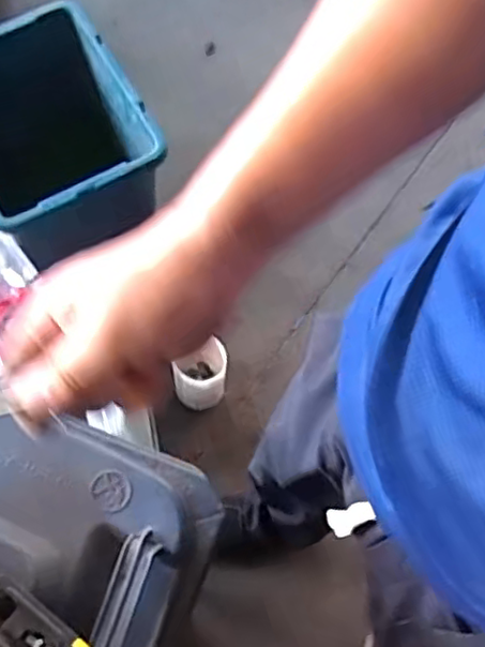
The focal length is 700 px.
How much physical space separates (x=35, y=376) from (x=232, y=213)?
5.19 inches

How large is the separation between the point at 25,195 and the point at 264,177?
1284 millimetres

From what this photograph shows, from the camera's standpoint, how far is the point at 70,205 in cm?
129.9

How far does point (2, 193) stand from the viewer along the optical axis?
150.4 cm

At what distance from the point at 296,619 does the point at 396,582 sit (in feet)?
2.362

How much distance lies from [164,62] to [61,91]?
0.396 meters

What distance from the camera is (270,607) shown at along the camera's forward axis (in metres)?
1.233

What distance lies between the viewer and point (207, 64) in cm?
183.0

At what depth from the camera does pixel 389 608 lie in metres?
0.611

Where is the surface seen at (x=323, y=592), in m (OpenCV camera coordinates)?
(0.153, 0.508, 1.255)

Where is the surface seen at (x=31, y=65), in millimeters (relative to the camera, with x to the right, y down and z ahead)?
(-425, -504, 1459)

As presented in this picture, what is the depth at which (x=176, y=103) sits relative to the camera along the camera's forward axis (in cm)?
183.5

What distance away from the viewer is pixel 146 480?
2.039 feet

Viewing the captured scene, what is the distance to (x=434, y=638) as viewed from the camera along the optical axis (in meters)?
0.558

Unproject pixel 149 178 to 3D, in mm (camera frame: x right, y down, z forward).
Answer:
(-177, -263, 1349)

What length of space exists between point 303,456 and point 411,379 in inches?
12.04

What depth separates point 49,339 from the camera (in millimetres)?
364
